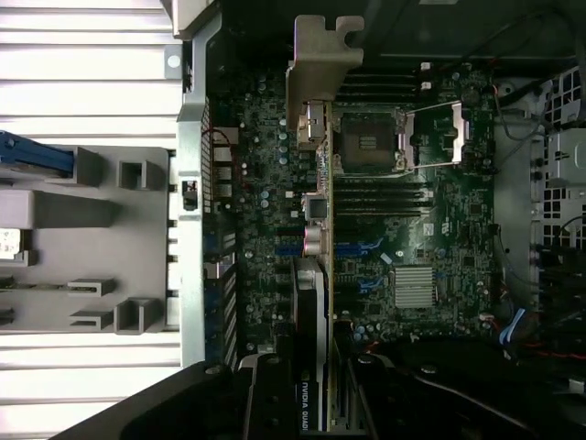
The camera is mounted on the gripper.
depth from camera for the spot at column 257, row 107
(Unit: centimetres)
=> Approximately 38.9 centimetres.
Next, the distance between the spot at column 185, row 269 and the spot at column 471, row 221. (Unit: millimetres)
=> Approximately 316 millimetres.
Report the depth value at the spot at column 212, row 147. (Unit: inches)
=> Approximately 14.2 inches.
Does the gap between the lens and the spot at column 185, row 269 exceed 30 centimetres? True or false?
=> False.
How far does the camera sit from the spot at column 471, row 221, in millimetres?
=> Approximately 400 millimetres.
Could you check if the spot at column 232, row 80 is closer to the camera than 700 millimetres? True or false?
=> True.
